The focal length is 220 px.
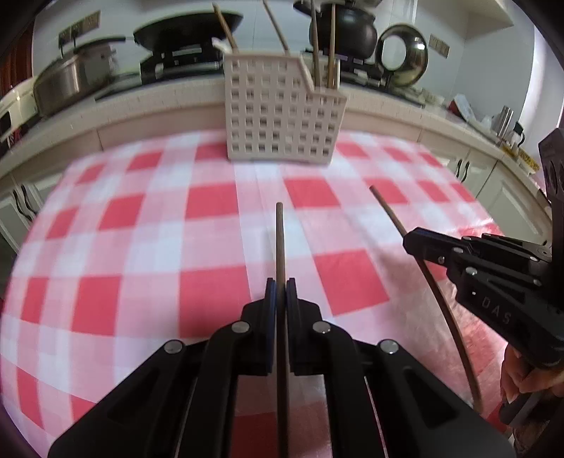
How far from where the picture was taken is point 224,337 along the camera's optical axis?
7.3 cm

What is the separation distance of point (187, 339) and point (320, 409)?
0.10m

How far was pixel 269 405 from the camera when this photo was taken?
4.06 inches

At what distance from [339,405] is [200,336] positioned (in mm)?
115

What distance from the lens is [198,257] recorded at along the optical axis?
17.4 centimetres

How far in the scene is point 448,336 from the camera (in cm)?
13.6

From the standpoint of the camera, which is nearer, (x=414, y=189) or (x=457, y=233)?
(x=457, y=233)

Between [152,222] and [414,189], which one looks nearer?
[152,222]

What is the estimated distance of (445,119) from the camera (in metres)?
0.41

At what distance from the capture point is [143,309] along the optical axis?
0.14m

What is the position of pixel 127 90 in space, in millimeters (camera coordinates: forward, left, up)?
(281, 301, 272)

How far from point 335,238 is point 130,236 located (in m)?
0.20

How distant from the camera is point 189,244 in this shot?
7.15 inches

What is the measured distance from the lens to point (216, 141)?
32.1 cm

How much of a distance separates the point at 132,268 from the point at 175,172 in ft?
0.48

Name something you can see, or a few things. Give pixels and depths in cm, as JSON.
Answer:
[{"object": "white perforated utensil basket", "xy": [278, 116], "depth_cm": 23.4}, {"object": "red-and-white checked tablecloth", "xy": [148, 254], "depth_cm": 16.9}]

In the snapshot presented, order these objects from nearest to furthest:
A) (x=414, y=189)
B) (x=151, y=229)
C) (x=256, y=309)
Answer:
(x=256, y=309) → (x=151, y=229) → (x=414, y=189)

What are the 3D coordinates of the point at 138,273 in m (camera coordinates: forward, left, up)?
(0.155, 0.123, -0.037)
